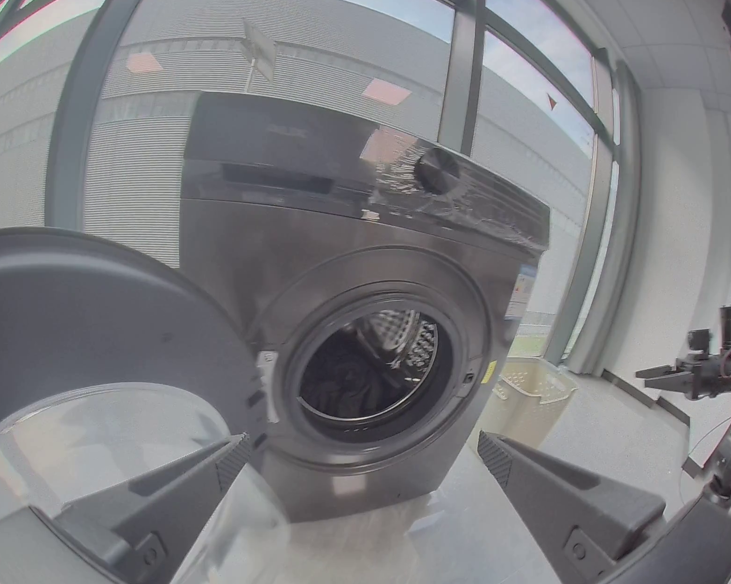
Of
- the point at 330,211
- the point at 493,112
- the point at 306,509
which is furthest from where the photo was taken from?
the point at 493,112

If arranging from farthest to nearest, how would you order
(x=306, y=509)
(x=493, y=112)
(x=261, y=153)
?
(x=493, y=112)
(x=306, y=509)
(x=261, y=153)

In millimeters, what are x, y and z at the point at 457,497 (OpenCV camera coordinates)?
(293, 629, 571)

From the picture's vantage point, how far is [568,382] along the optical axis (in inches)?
29.69

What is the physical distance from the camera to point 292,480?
0.375 meters

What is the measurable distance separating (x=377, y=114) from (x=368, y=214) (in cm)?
82.1

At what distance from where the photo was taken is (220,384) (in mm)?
189

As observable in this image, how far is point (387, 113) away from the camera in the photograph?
846 mm

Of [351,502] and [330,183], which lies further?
[351,502]

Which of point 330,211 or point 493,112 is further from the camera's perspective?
point 493,112

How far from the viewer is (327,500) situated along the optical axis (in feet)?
1.407

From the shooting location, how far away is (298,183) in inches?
9.58

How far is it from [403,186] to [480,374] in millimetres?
389

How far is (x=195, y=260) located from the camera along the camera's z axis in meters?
0.231

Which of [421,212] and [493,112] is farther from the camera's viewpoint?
[493,112]

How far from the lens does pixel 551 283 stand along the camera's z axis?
1.423 metres

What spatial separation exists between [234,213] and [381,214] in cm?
16.4

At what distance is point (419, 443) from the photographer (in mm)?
467

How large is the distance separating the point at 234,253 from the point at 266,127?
0.139 m

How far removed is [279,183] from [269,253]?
0.253 feet

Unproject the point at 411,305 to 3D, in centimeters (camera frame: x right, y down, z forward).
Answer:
(6.5, 1.9, 34.4)

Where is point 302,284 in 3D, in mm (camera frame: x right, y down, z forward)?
(-74, -10, 283)

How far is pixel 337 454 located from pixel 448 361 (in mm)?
274
